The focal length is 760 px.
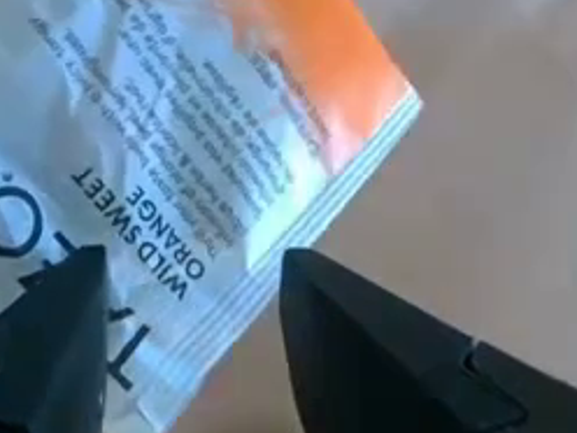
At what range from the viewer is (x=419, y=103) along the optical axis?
0.126 m

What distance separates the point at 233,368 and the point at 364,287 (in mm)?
25

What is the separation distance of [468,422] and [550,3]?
0.103 meters

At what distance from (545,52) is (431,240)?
0.044 m

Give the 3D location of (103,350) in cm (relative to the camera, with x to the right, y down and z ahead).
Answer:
(-2.2, 1.6, 9.1)

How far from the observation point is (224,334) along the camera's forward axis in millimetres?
105

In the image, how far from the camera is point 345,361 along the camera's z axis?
0.286 ft

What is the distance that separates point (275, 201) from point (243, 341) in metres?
0.020

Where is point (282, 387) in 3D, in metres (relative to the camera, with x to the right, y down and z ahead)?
(-0.001, 0.024, 0.113)

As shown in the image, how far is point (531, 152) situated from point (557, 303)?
26mm

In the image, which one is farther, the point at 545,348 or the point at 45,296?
the point at 545,348

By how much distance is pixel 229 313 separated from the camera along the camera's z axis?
106 millimetres

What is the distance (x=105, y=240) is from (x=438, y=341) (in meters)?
0.042

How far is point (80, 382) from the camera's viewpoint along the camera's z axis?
78mm

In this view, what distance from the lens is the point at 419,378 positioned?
7.3 centimetres

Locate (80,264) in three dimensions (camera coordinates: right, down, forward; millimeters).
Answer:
(-27, 6, 95)

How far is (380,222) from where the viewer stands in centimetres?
12.4

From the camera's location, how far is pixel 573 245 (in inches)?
5.66

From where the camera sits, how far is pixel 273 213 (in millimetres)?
109
